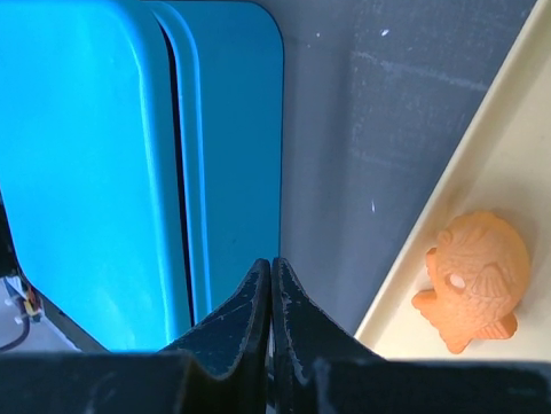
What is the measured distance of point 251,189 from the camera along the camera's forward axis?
212mm

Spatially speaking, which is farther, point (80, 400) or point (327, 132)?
point (327, 132)

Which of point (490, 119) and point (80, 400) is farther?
point (490, 119)

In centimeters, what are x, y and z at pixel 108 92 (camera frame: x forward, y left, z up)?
(17.4, 6.5, 4.4)

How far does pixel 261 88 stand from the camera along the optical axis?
0.199 m

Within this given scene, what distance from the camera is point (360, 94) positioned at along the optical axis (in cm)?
18.5

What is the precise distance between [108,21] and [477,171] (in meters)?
0.143

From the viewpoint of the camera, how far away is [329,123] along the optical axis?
199mm

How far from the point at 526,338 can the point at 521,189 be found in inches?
2.36

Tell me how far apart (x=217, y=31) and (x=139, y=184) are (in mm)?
68

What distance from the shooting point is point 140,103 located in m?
0.163

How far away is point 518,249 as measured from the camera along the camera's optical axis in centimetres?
15.0

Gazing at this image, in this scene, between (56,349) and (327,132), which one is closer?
(327,132)

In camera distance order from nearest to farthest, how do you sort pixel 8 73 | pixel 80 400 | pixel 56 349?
pixel 80 400 < pixel 8 73 < pixel 56 349

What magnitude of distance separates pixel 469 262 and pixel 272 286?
0.263 ft

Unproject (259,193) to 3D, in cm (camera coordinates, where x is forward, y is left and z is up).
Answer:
(21.7, 0.8, 0.7)

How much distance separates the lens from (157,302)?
7.91 inches

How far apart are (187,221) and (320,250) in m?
0.070

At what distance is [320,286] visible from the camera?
23.2 centimetres

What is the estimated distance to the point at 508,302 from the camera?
0.505 feet

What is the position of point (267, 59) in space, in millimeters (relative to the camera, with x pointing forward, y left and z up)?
(197, 3, 65)

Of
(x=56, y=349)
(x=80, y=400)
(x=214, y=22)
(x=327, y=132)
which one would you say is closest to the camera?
(x=80, y=400)

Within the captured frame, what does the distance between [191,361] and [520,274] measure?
0.147 meters
